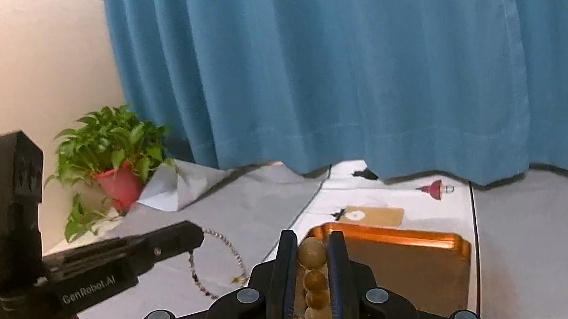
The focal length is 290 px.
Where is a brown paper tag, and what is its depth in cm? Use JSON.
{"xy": [373, 217], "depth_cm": 49.9}
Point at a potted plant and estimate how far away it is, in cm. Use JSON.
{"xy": [115, 150], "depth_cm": 58.0}
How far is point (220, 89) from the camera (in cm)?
68.0
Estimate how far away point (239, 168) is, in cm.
80.1
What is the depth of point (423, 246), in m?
0.395
